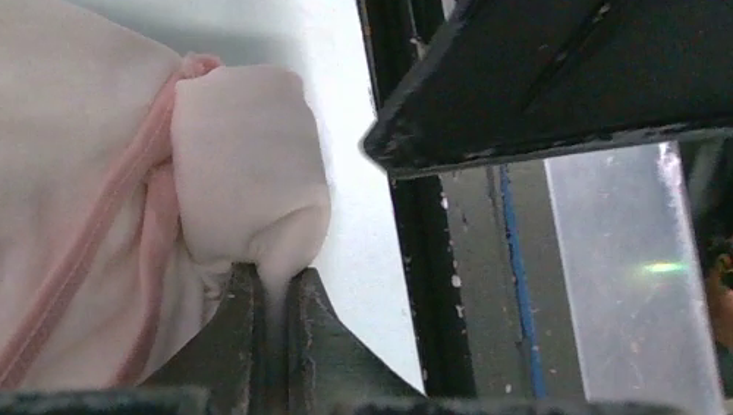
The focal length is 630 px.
From where this photo was taken, how far away is the spot at pixel (622, 384)? about 42 cm
Which has more distance from the camera: the spot at pixel (626, 159) or the spot at pixel (711, 238)? the spot at pixel (711, 238)
From the camera, how far is the spot at pixel (194, 129)? about 14 cm
Could you figure out which of the spot at pixel (575, 178) and the spot at pixel (417, 362) is farther away? the spot at pixel (575, 178)
What is the direct line distance between the spot at pixel (622, 384) and the spot at pixel (342, 140)? about 30 cm
I need to know if the spot at pixel (342, 140) is closer than 10 cm to the camera. no
